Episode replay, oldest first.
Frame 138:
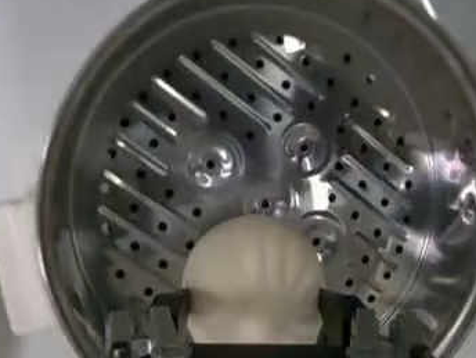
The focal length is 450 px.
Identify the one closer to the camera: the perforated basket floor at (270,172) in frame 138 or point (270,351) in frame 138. Point (270,351) in frame 138
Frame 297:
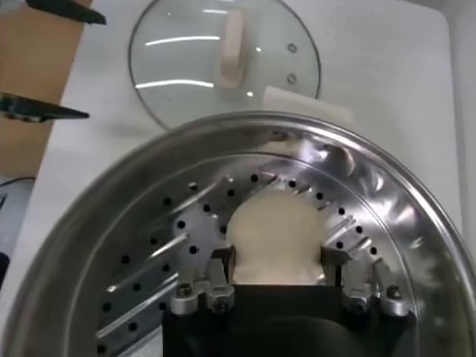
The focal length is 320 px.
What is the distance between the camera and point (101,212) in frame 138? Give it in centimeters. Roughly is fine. Roughly 31 cm
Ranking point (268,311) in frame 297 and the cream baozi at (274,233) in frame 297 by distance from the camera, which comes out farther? The cream baozi at (274,233) in frame 297
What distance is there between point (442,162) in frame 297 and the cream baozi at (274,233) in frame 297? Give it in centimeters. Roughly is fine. Roughly 39 cm
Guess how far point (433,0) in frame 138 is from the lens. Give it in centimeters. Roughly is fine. Roughly 51 cm
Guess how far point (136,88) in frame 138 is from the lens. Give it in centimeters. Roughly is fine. Roughly 31 cm
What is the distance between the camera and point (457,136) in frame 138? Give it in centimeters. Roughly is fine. Roughly 32 cm
